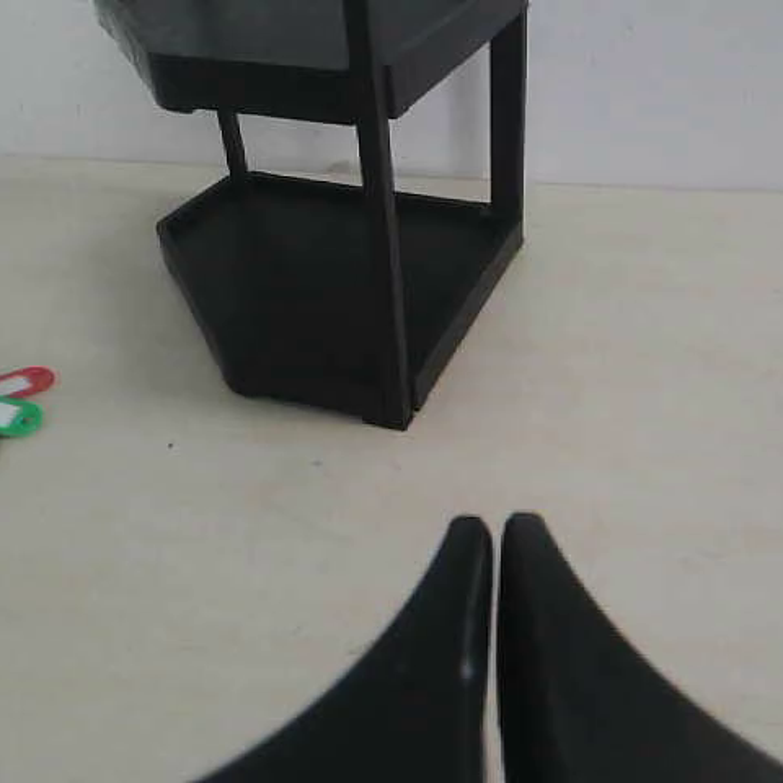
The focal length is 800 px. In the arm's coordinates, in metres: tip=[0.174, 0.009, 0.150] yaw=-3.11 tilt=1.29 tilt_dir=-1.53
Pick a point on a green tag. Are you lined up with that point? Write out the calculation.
Green tag: pixel (12, 408)
Spot straight below the gripper: below the image
Error right in the image: about -0.252 m
Error up in the image: about 0.242 m
Image right, in the arm's axes = (cos(yaw), sin(yaw)) = (cos(-3.11), sin(-3.11)) = (-1.000, -0.032)
Image up, in the arm's axes = (-sin(yaw), cos(yaw)) = (0.032, -1.000)
Move = error right * image right + error up * image up = -0.252 * (-1.000, -0.032) + 0.242 * (0.032, -1.000) = (0.260, -0.234) m
New position = tip + move = (0.174, 0.009) + (0.260, -0.234) = (0.434, -0.225) m
Length of the move = sqrt(0.260^2 + (-0.234)^2) = 0.350 m
Lined up (within 0.02 m)? 0.350 >= 0.02, so no
